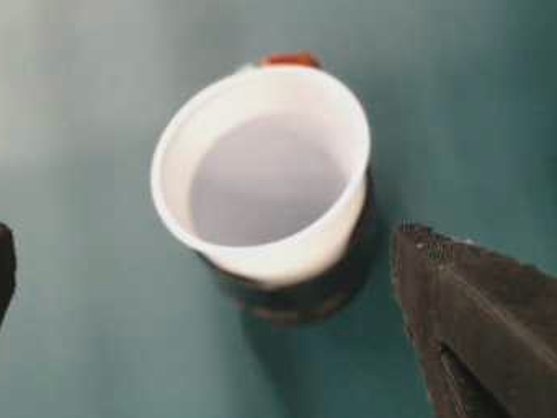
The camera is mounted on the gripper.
From the image, the width of the cup is estimated at 0.089 m.
In this image, the depth of the cup is roughly 0.404 m.
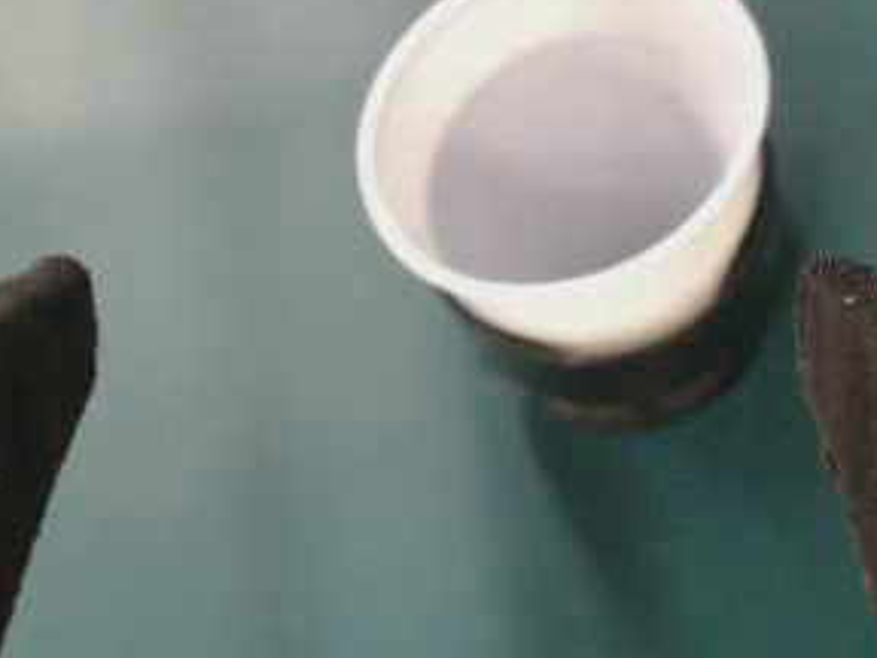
In this image, the depth of the cup is roughly 0.399 m.
